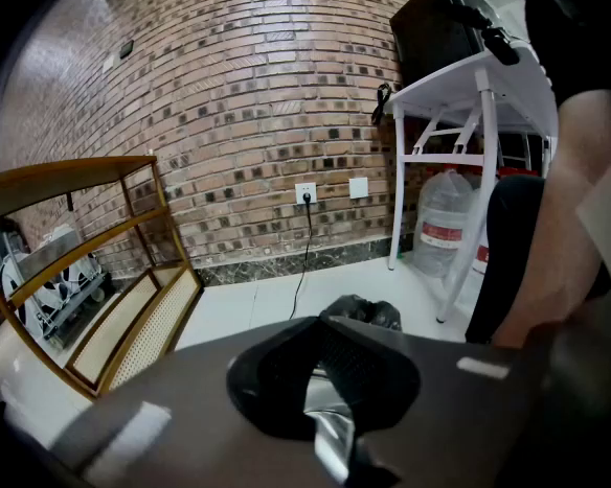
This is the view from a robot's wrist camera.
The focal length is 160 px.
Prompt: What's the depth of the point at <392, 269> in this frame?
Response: Its depth is about 72.2 cm.

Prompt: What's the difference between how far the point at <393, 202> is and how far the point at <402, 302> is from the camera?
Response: About 17.7 cm further away.

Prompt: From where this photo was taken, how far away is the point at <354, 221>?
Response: Looks like 73.7 cm.

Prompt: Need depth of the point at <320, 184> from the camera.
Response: 64.9 cm.

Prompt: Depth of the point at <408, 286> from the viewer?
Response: Around 60.6 cm.

